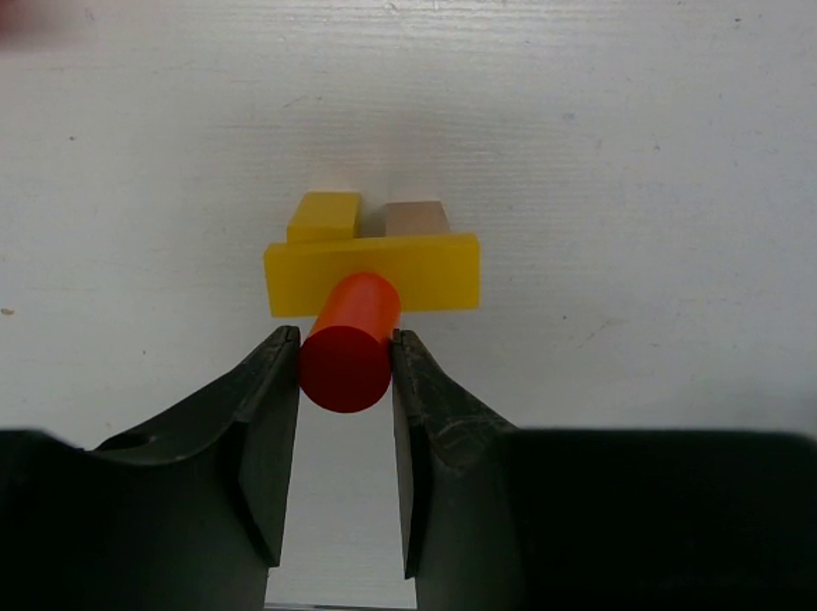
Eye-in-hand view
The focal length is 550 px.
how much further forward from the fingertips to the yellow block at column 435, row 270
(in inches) Still 1.7 inches.
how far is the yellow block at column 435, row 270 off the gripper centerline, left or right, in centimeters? Something like 2.9 centimeters right.
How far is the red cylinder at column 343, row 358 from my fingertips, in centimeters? roughly 1.5 centimeters
